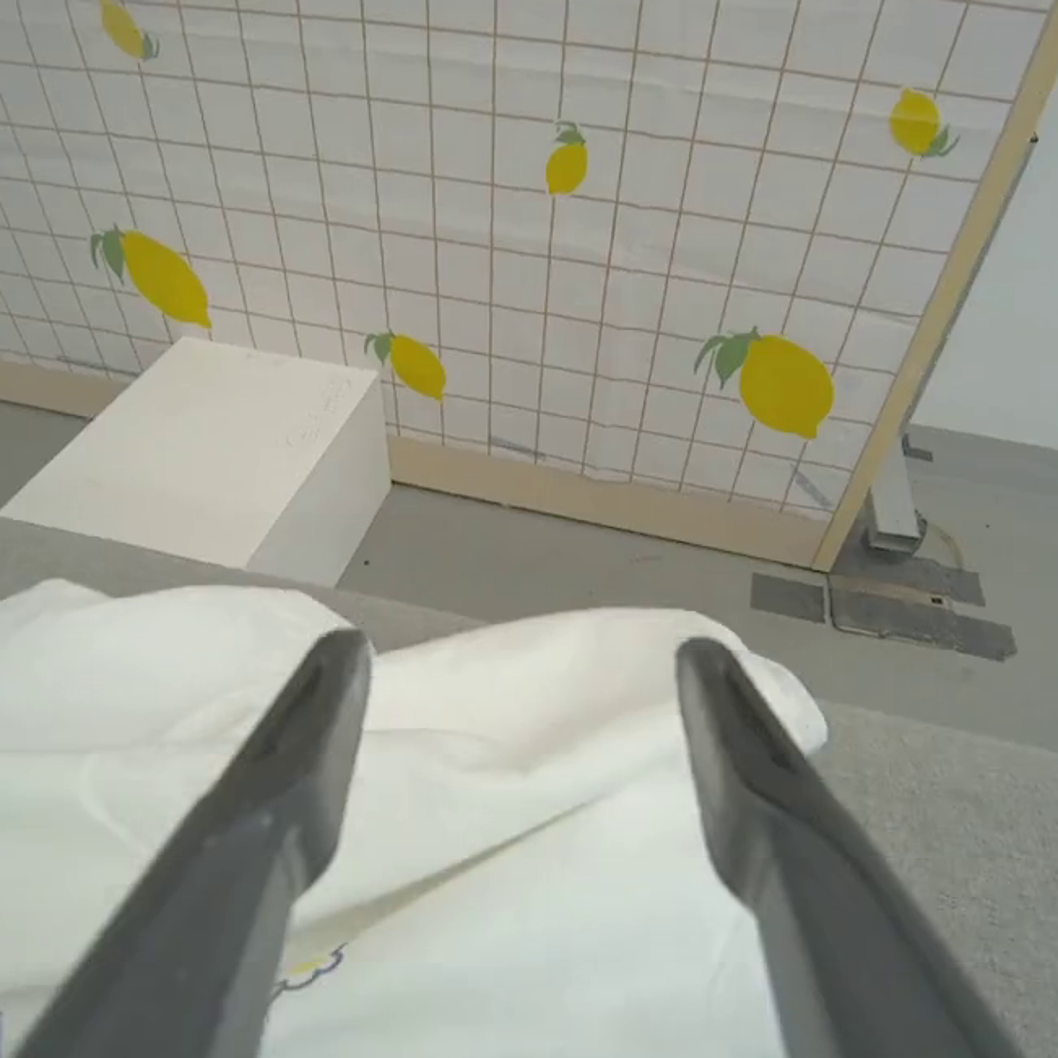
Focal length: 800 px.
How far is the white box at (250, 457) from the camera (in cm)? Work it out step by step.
Actual size ≈ 29.2 cm
Endpoints: (89, 425), (390, 486)
Size in the image = √((390 − 89)² + (486 − 425)²) = 307 px
Distance = focal length × actual size / size in the image = 800 × 29.2 / 307 = 76.1 cm
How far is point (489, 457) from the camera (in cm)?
83.1
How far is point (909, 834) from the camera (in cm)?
23.6
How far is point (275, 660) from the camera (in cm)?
25.8
